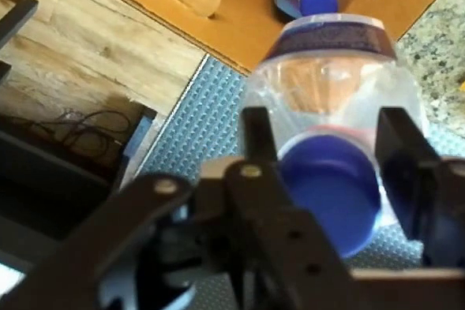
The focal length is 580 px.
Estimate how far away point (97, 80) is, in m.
1.691
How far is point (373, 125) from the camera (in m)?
0.180
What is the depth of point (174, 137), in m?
1.770
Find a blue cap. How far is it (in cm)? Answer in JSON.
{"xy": [327, 170], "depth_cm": 15.4}
